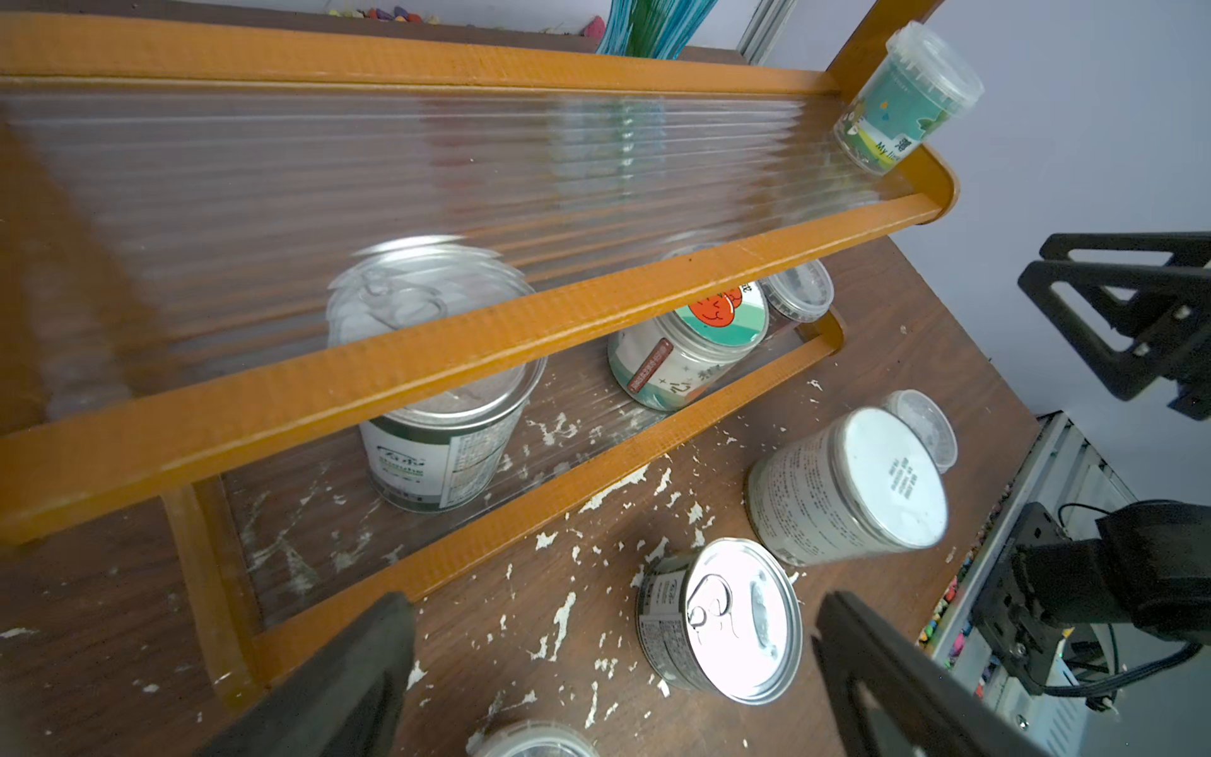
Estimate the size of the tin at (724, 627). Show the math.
Real span: about 9.2 cm
Opposite edges: (645, 655), (797, 602)
Apparent span = sqrt((797 - 645)^2 + (655 - 602)^2) = 161 px
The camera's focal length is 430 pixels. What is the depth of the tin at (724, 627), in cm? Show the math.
Depth = focal length * real span / apparent span = 430 * 9.2 / 161 = 24.6 cm
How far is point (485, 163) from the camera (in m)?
0.178
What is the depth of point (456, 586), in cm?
23.8
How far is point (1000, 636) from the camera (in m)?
0.363
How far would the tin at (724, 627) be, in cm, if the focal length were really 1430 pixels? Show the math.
Depth = focal length * real span / apparent span = 1430 * 9.2 / 161 = 81.7 cm
